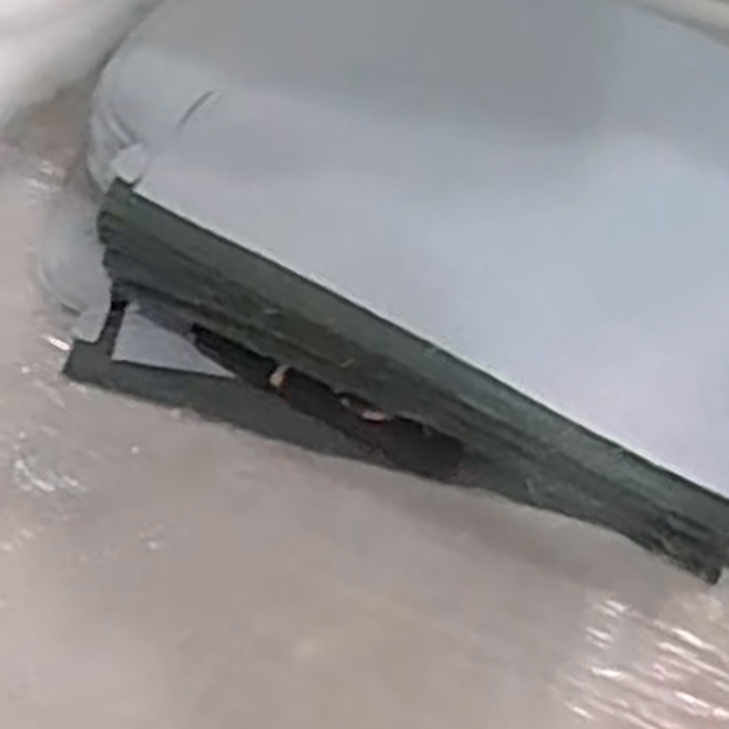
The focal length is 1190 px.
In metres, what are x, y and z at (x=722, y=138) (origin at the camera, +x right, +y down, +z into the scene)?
(0.201, -0.127, 0.656)

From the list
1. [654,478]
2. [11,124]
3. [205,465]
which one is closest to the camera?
[654,478]

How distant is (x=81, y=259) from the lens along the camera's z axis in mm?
717

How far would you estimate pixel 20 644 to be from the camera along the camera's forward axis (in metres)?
0.634

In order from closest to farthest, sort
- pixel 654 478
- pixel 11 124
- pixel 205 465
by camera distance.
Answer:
pixel 654 478
pixel 205 465
pixel 11 124

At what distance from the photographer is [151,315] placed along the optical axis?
70.1 centimetres

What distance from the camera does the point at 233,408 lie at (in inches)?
26.73

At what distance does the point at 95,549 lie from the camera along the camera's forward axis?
655 millimetres

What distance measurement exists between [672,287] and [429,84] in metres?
0.181

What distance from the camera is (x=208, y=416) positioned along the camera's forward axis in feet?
2.231

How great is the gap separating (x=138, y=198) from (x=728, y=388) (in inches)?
13.21

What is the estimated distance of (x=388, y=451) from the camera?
662 mm

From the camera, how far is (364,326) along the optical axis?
630 mm

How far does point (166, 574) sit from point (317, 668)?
96mm

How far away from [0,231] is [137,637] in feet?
0.863

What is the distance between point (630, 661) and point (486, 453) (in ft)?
0.431

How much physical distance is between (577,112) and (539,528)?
23.5cm

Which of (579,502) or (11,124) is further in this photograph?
(11,124)

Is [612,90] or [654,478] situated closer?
[654,478]

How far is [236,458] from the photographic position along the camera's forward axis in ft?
2.194

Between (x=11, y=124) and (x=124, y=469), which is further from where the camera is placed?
(x=11, y=124)

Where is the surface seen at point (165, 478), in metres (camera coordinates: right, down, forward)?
(-0.109, 0.062, 0.669)

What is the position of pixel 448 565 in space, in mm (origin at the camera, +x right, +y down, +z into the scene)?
(45, 107, 638)
